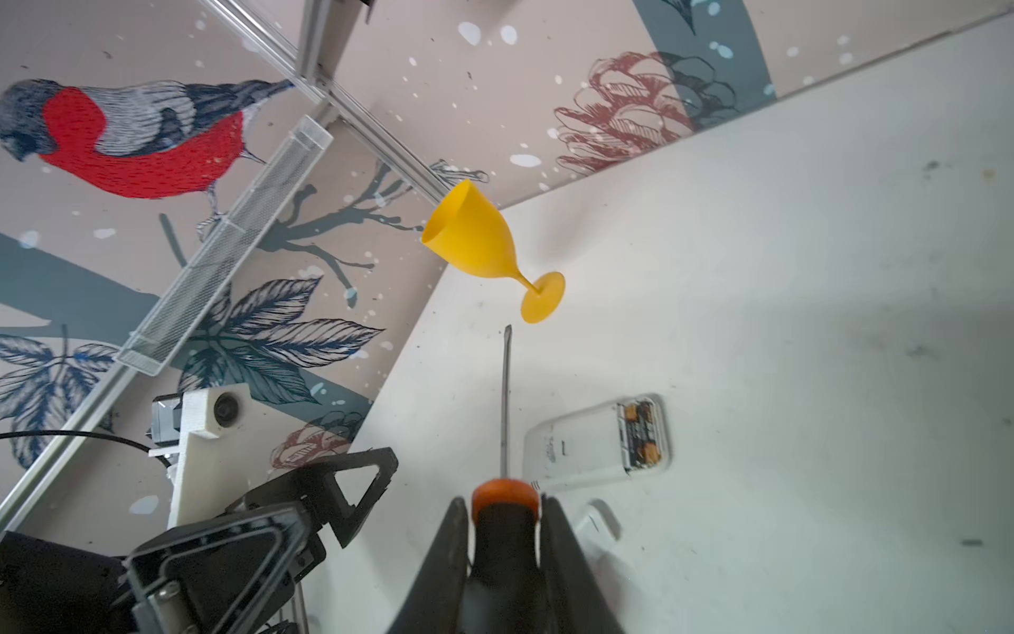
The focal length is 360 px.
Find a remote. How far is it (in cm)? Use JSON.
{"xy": [593, 444], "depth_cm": 28.8}
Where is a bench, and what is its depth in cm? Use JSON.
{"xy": [823, 275], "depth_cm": 24.2}
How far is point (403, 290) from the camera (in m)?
0.82
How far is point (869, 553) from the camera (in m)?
0.17
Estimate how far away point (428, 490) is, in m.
0.45
